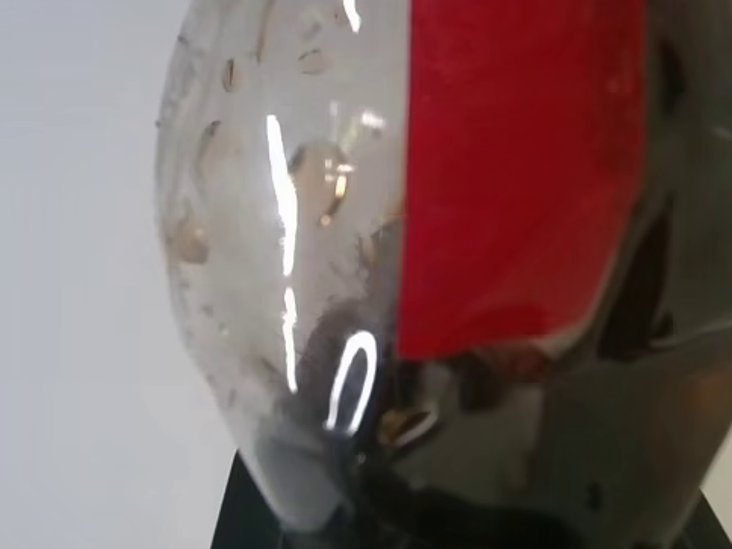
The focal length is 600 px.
The point at column 514, row 499 lies at roughly 6.7 centimetres from the camera.
distance from the point at column 714, row 542 to the point at column 519, row 448 is roughly 2.6 centimetres
In this image, the depth of the point at column 519, row 469 is roughly 7.0 centimetres.
The distance from the camera to the point at column 713, row 519 comes out to 7.5 centimetres.
The depth of the point at column 427, row 469 is 6.6 centimetres.
The point at column 693, row 539 lies at roughly 7.0 centimetres from the camera.
